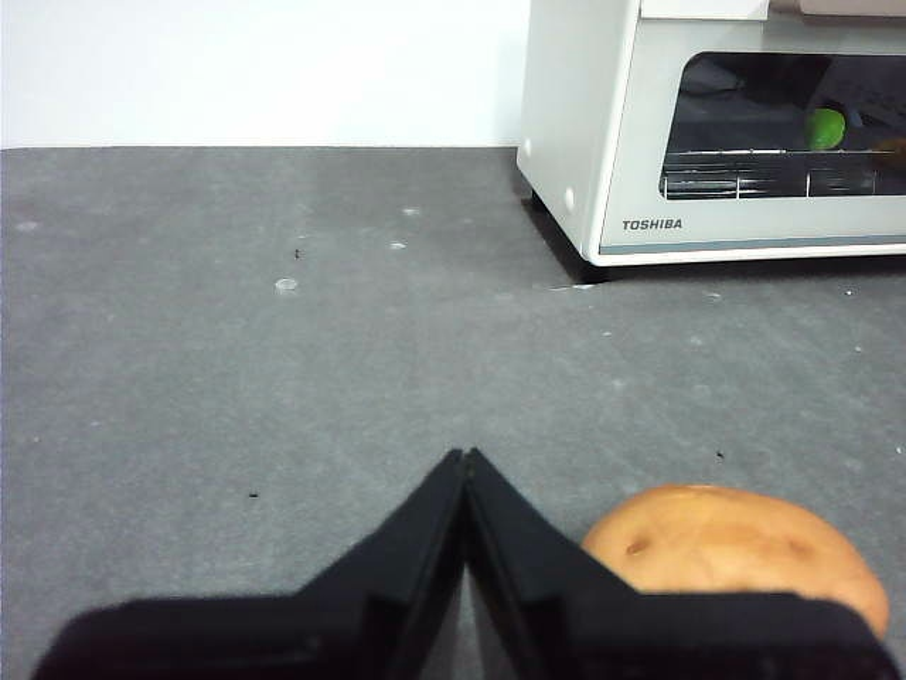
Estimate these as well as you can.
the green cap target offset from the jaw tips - 22 cm to the right; 5 cm up; 32 cm forward.
